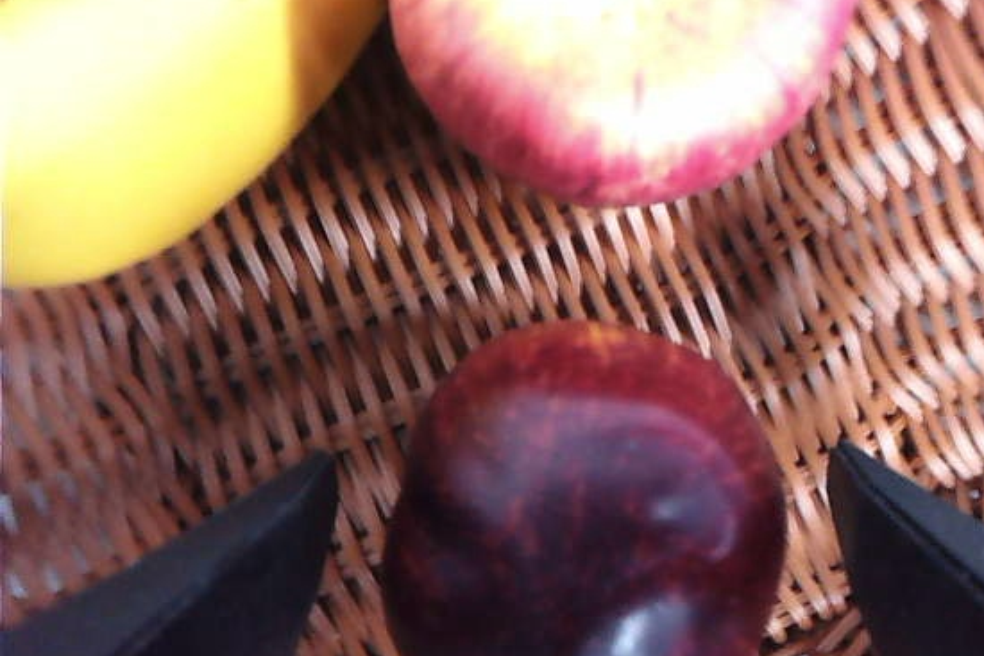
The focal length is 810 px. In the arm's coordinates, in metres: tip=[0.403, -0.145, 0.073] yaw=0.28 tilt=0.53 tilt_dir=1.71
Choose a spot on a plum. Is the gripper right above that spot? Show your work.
Plum: pixel (585, 515)
Where the gripper would land: (592, 469)
Offset right in the image ≈ -0.003 m
Offset up in the image ≈ -0.004 m
Image right, in the arm's axes = (cos(yaw), sin(yaw)) = (cos(0.28), sin(0.28)) = (0.961, 0.276)
Image up, in the arm's axes = (-sin(yaw), cos(yaw)) = (-0.276, 0.961)
Move = offset right × image right + offset up × image up = -0.003 × (0.961, 0.276) + (-0.004) × (-0.276, 0.961) = (-0.002, -0.005) m
Goal = tip + move = (0.403, -0.145) + (-0.002, -0.005) = (0.401, -0.150) m
Length of the move = √((-0.002)² + (-0.005)²) = 0.005 m
Lined up (within 0.02 m)? 0.005 < 0.02, so yes
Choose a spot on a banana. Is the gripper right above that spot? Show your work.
Banana: pixel (170, 59)
Where the gripper would land: (592, 469)
Offset right in the image ≈ -0.057 m
Offset up in the image ≈ 0.055 m
Image right, in the arm's axes = (cos(yaw), sin(yaw)) = (cos(0.28), sin(0.28)) = (0.961, 0.276)
Image up, in the arm's axes = (-sin(yaw), cos(yaw)) = (-0.276, 0.961)
Move = offset right × image right + offset up × image up = -0.057 × (0.961, 0.276) + 0.055 × (-0.276, 0.961) = (-0.070, 0.037) m
Goal = tip + move = (0.403, -0.145) + (-0.070, 0.037) = (0.333, -0.108) m
Length of the move = √((-0.070)² + 0.037²) = 0.079 m
Lined up (within 0.02 m)? 0.079 ≥ 0.02, so no
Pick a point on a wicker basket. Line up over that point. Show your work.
Wicker basket: pixel (931, 256)
Where the gripper would land: (592, 469)
Offset right in the image ≈ 0.063 m
Offset up in the image ≈ 0.036 m
Image right, in the arm's axes = (cos(yaw), sin(yaw)) = (cos(0.28), sin(0.28)) = (0.961, 0.276)
Image up, in the arm's axes = (-sin(yaw), cos(yaw)) = (-0.276, 0.961)
Move = offset right × image right + offset up × image up = 0.063 × (0.961, 0.276) + 0.036 × (-0.276, 0.961) = (0.051, 0.052) m
Goal = tip + move = (0.403, -0.145) + (0.051, 0.052) = (0.454, -0.093) m
Length of the move = √(0.051² + 0.052²) = 0.073 m
Lined up already (within 0.02 m)? 0.073 ≥ 0.02, so no
